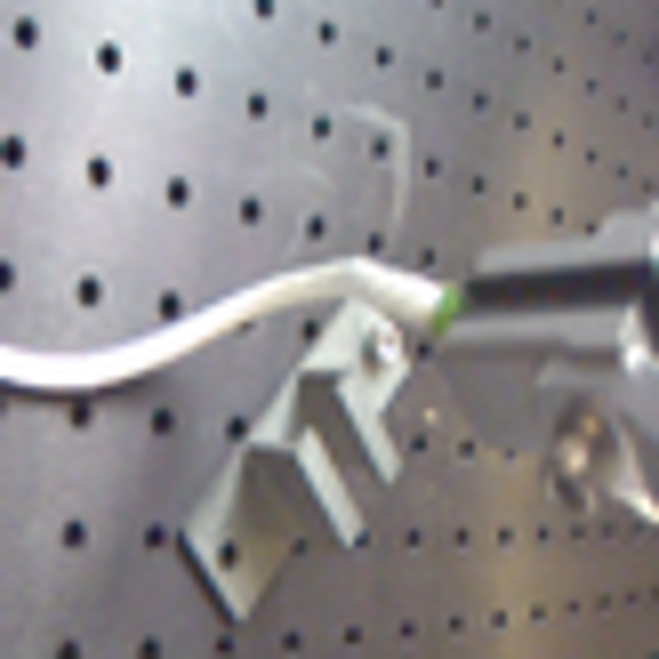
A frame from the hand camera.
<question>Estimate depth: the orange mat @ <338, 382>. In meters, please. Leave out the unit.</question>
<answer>no orange mat in this image</answer>
